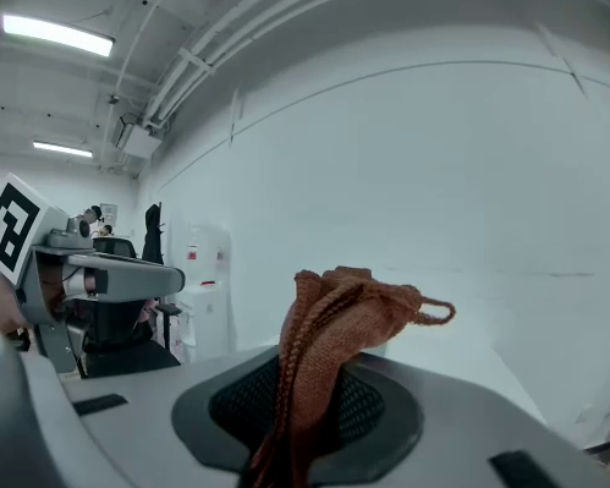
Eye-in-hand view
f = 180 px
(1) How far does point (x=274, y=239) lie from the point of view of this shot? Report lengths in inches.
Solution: The depth is 44.8 inches.
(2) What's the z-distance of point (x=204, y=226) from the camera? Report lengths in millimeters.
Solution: 1287 millimeters from the camera.
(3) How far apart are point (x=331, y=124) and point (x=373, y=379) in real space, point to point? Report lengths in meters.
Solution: roughly 1.201 meters
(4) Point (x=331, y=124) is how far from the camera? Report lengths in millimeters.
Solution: That's 984 millimeters.
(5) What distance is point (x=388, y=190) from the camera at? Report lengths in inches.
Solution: 31.4 inches or so.
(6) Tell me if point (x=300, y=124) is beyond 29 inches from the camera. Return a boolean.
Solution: true
